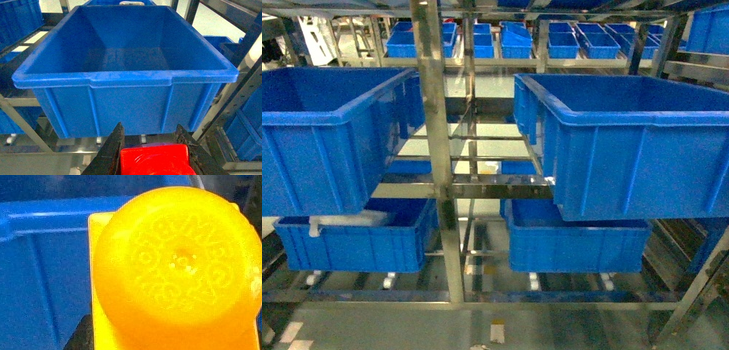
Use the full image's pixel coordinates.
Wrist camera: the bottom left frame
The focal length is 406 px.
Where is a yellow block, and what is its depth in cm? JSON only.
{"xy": [182, 332], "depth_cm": 6.3}
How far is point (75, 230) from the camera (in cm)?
26.4
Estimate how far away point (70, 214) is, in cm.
25.5
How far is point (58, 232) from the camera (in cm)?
26.4
